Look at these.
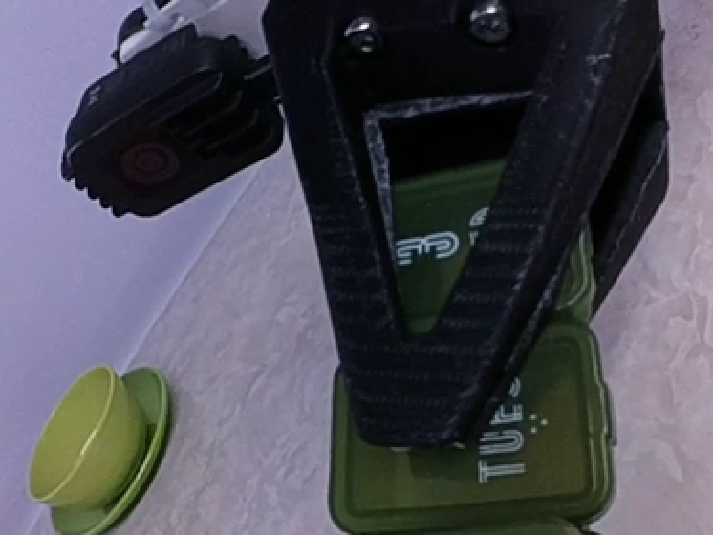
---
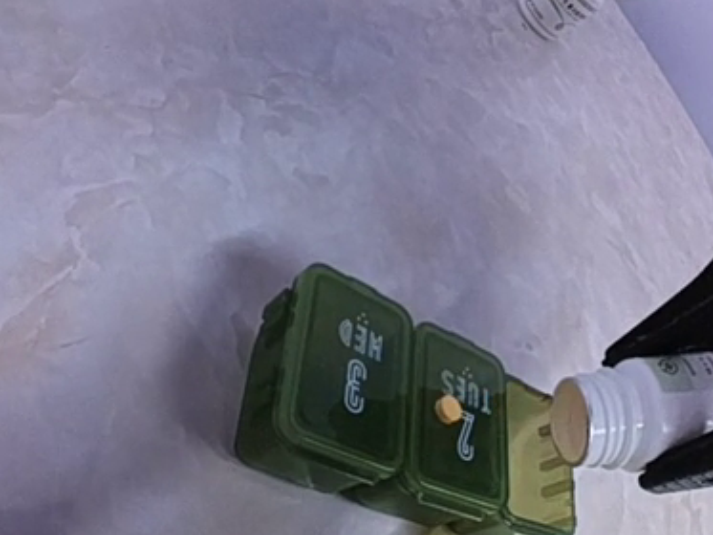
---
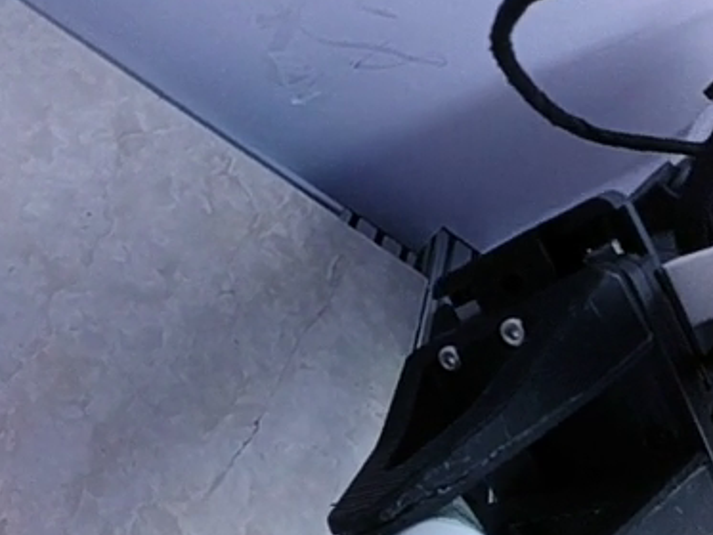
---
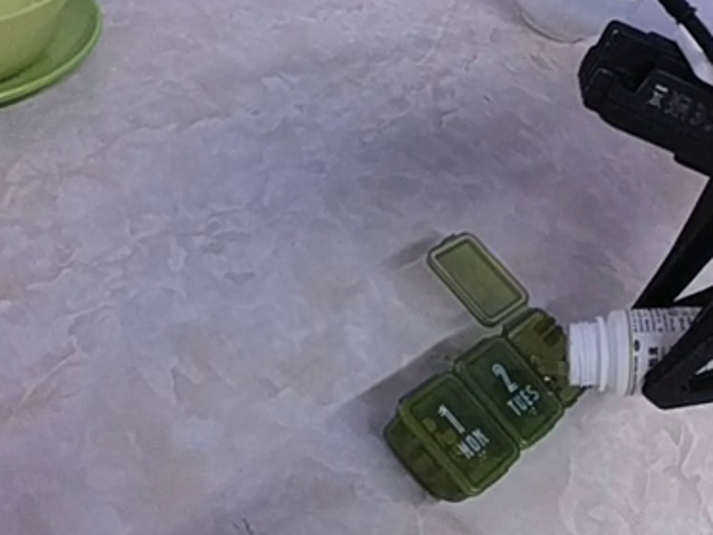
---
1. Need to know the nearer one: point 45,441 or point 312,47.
In this photo, of point 45,441 and point 312,47, the one closer to the camera is point 45,441.
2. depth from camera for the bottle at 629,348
The z-distance from the camera to the bottle at 629,348 is 22.9 cm.
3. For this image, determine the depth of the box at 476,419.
Relative to the camera, the box at 476,419 sits at a depth of 22.4 cm.
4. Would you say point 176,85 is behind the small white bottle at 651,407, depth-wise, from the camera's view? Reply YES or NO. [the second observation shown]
YES
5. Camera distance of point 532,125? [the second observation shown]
Point 532,125 is at a depth of 29.7 cm.
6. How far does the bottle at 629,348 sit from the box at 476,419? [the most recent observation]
Measured in 3D, the distance from the box at 476,419 to the bottle at 629,348 is 6.2 cm.
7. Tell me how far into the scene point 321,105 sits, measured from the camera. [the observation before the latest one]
Point 321,105 lies at roughly 64.3 cm from the camera.
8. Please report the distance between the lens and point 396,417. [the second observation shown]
Point 396,417 lies at roughly 13.3 cm from the camera.
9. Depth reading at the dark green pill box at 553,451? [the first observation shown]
Relative to the camera, the dark green pill box at 553,451 sits at a depth of 7.9 cm.
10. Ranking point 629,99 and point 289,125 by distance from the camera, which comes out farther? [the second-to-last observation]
Of the pair point 629,99 and point 289,125, the one farther out is point 289,125.
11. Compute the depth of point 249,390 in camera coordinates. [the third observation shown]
Point 249,390 lies at roughly 43.4 cm from the camera.
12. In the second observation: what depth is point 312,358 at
The estimated depth of point 312,358 from the camera is 12.7 cm.
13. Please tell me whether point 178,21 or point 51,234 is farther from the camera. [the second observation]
Between point 51,234 and point 178,21, the one that lies farther from the camera is point 178,21.
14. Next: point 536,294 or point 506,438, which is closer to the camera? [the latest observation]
Out of point 536,294 and point 506,438, closest to the camera is point 506,438.
